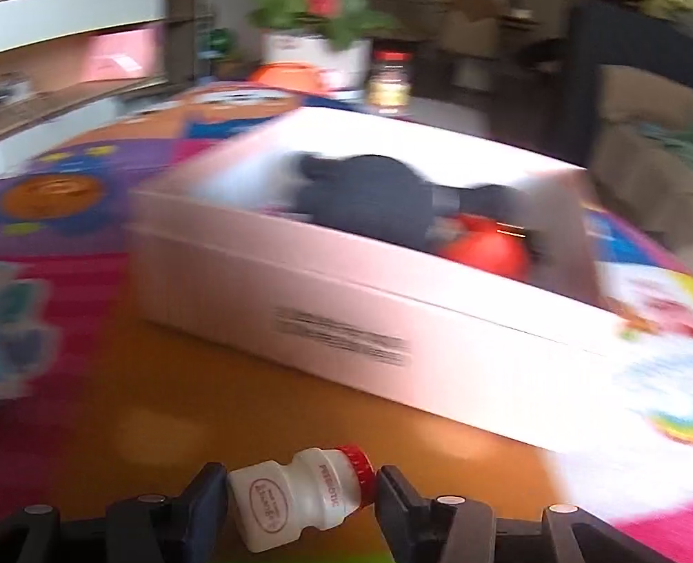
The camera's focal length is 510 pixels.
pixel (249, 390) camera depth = 0.204 meters.
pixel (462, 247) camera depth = 0.231 meters.
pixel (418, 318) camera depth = 0.186 meters.
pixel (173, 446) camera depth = 0.175 meters.
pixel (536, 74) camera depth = 3.680 meters.
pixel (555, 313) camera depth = 0.167 meters.
